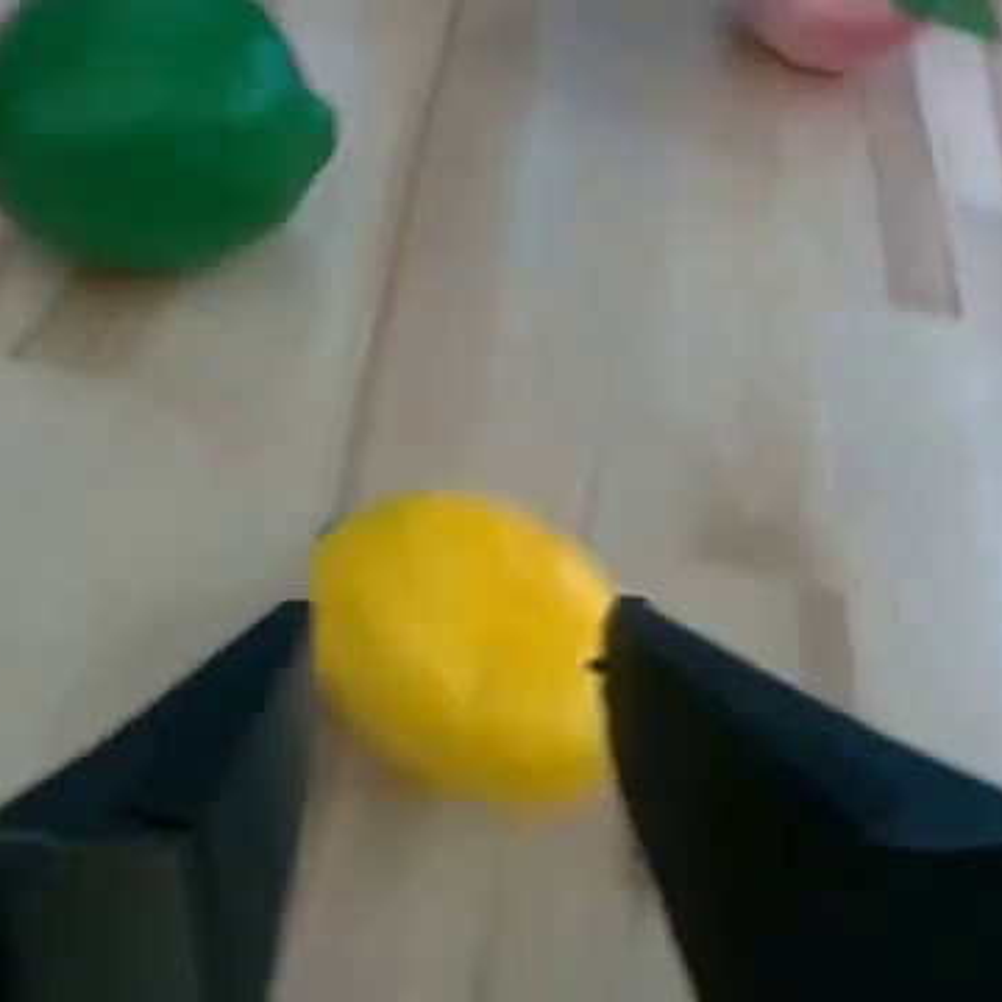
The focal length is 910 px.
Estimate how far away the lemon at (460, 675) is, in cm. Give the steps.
Real size ≈ 5.7 cm
Endpoints: (458, 799), (463, 492)
Apparent size = √((463 − 458)² + (799 − 492)²) = 307 px
Distance = focal length × real size / apparent size = 910 × 5.7 / 307 = 16.9 cm
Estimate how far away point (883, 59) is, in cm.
33.2
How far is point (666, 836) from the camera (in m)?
0.087
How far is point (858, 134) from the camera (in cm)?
30.8
